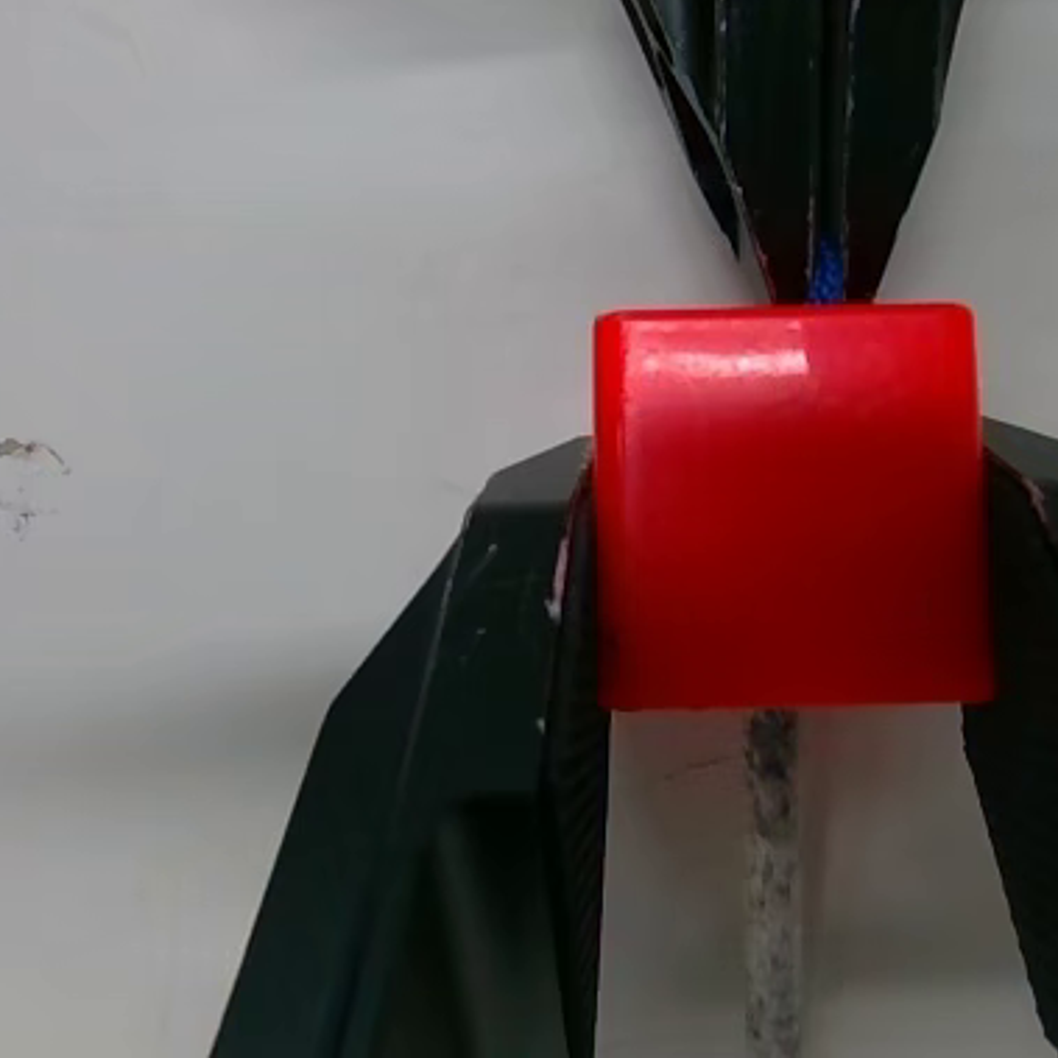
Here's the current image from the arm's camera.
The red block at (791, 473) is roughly 28 mm across.
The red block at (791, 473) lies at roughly 80 mm from the camera.
